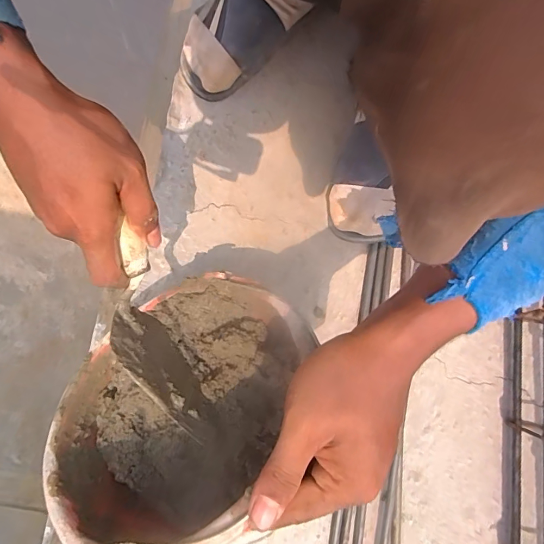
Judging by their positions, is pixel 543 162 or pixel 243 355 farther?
pixel 243 355

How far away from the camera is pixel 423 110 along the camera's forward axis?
0.154m

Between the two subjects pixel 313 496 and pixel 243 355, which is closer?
pixel 313 496

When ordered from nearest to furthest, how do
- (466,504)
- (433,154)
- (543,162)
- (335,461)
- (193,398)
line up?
(543,162) < (433,154) < (335,461) < (193,398) < (466,504)

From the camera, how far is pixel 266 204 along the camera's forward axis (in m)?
0.546

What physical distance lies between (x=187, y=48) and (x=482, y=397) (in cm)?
60.4

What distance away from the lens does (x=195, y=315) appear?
40.2cm

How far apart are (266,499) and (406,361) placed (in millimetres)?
118

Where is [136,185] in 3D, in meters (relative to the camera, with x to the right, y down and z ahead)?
(-0.098, -0.062, 0.282)

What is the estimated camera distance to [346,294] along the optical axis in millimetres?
535

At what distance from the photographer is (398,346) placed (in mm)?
255

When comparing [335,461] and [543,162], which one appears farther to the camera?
[335,461]

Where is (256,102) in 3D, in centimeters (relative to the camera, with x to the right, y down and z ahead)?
(-2.3, -24.3, 56.9)

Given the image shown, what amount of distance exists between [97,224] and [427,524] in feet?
1.620

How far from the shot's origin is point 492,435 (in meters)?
0.507

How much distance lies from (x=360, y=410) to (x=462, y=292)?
9.9 cm

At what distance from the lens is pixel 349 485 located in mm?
235

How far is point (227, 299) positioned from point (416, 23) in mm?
301

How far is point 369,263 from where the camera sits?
1.752 ft

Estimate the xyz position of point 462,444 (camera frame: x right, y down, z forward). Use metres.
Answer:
(0.229, 0.208, 0.505)

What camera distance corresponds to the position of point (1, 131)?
0.803 ft

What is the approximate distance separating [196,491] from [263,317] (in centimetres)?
16.7

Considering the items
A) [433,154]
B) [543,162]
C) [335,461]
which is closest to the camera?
[543,162]
